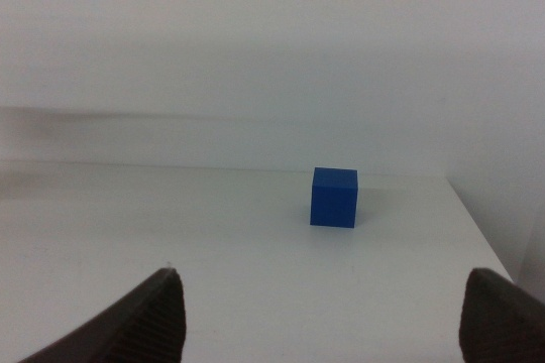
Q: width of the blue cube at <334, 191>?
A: 48 millimetres.
